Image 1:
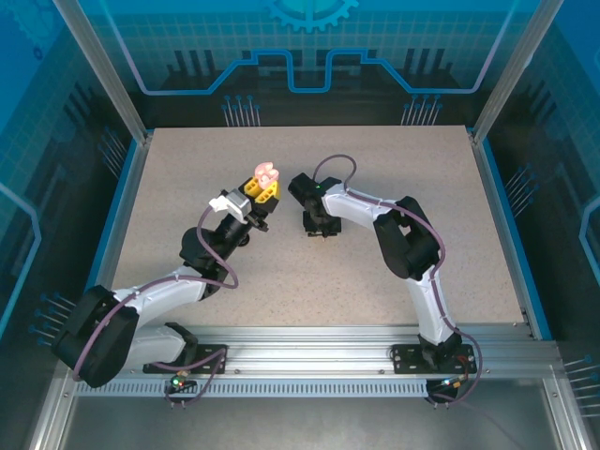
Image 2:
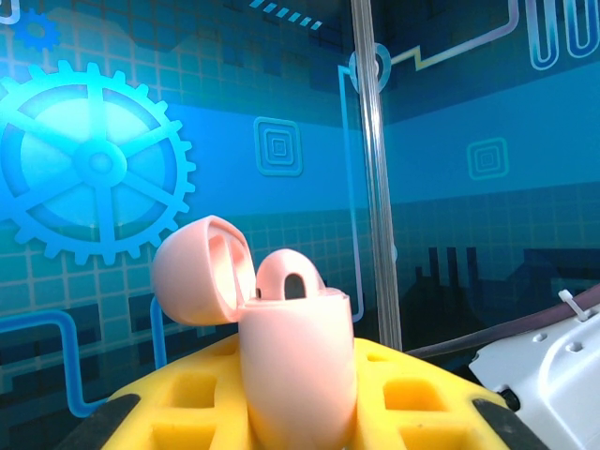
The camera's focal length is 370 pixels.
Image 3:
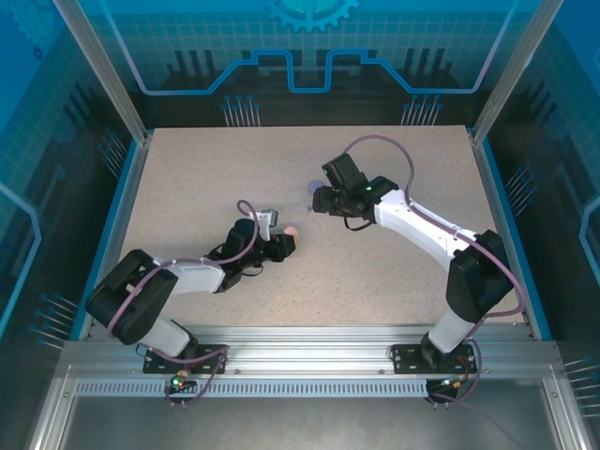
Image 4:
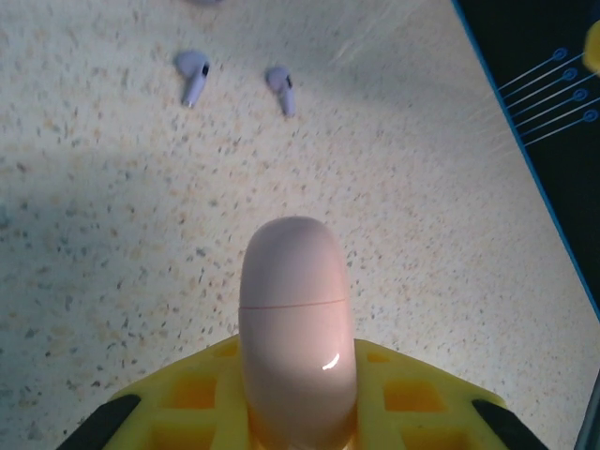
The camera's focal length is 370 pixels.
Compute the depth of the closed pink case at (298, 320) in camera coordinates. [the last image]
6.4 centimeters
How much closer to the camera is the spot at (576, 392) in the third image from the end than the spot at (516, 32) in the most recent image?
46.3 centimeters
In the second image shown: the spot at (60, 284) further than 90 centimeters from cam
No
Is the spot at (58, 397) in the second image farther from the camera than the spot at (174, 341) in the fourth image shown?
Yes
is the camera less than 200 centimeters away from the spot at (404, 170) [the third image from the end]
Yes
